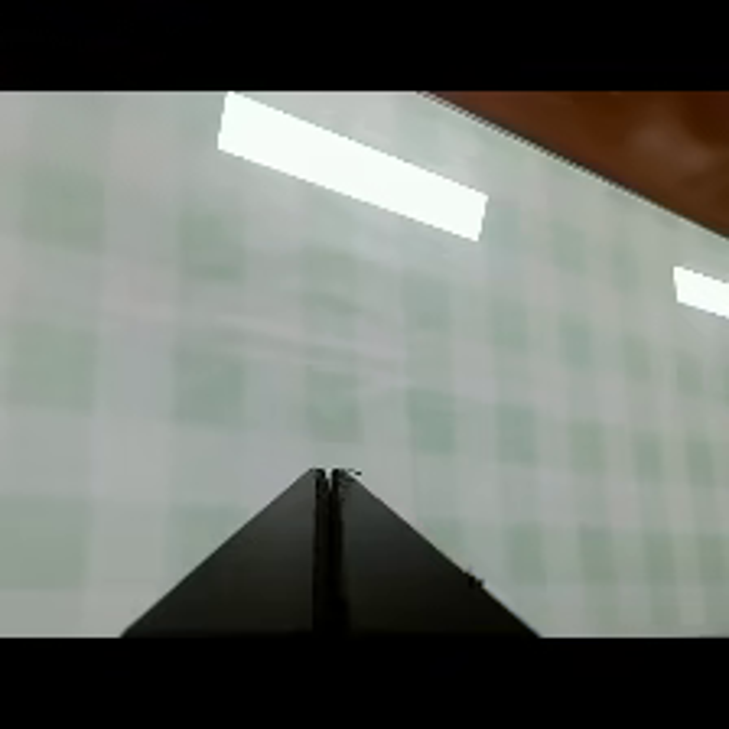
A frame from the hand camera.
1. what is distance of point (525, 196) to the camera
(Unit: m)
0.60
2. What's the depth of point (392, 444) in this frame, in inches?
18
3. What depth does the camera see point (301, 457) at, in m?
0.43
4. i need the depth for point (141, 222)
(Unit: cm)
40
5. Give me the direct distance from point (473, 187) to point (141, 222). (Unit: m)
0.27
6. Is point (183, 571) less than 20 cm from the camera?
no
